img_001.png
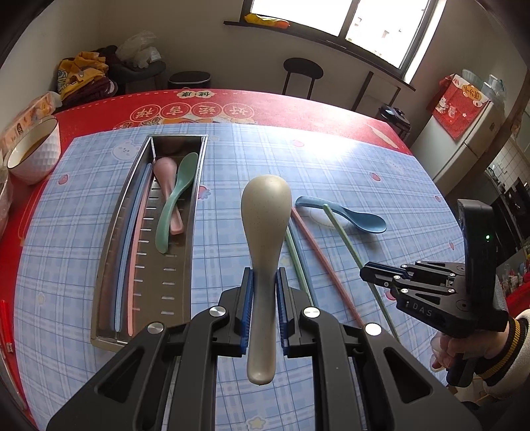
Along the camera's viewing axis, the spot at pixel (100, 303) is 5 inches out.
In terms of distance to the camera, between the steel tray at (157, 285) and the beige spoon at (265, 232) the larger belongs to the steel tray.
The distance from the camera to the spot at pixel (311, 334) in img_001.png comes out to 3 inches.
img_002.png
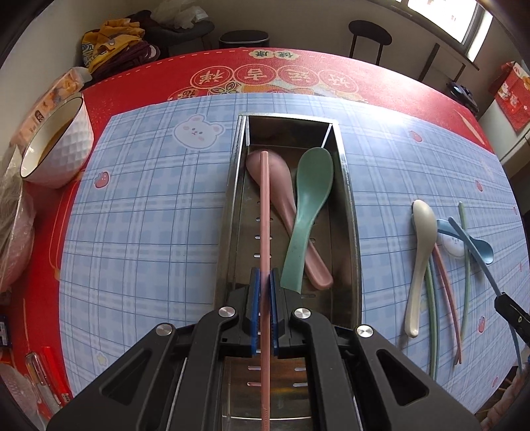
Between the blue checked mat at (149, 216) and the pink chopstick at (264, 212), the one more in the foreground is the pink chopstick.
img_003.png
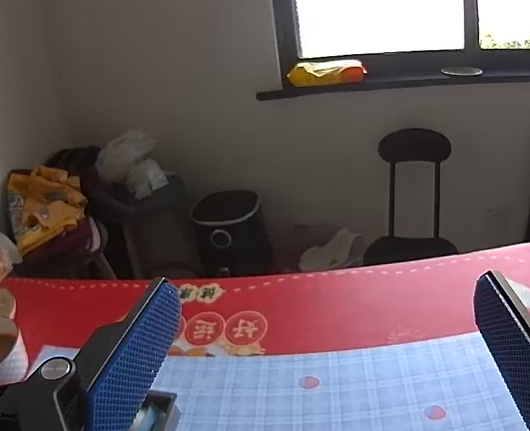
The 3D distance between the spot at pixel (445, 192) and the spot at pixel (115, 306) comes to 47 inches.
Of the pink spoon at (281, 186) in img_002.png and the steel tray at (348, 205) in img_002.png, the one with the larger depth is the pink spoon.
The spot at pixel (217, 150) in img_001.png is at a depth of 13 inches.
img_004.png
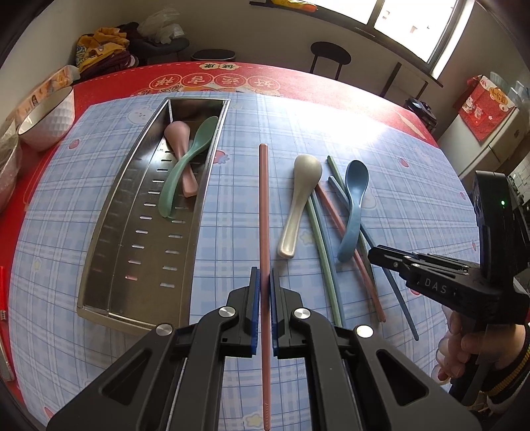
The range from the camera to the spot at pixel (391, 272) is 8 inches.
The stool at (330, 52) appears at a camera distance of 32 inches.
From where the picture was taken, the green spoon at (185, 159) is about 8 inches away.
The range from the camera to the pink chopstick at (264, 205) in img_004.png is 5 inches.
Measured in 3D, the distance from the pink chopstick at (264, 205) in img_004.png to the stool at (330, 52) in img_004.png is 48 inches.
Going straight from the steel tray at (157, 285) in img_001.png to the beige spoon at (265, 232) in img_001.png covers 6 inches.
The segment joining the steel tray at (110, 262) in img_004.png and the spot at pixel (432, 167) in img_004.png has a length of 24 inches.
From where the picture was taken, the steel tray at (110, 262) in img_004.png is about 6 inches away.
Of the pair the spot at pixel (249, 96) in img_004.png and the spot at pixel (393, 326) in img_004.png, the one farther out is the spot at pixel (249, 96) in img_004.png.
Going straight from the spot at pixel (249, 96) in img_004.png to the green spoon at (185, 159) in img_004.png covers 8 inches.
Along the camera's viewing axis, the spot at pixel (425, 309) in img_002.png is 6 inches out.
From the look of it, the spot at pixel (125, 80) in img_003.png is 53 inches from the camera.
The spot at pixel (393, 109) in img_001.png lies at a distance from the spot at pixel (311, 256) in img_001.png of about 57 inches.
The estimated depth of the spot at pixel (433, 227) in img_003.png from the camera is 57 inches.
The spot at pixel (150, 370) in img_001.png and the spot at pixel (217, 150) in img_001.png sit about 13 inches from each other.
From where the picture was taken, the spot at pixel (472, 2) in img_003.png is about 48 inches away.
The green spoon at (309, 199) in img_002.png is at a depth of 7 inches.
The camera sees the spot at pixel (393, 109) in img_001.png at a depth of 42 inches.
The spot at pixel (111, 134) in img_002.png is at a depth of 9 inches.
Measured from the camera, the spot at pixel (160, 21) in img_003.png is 49 inches away.
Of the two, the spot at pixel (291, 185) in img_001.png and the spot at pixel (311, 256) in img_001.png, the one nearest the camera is the spot at pixel (311, 256) in img_001.png.
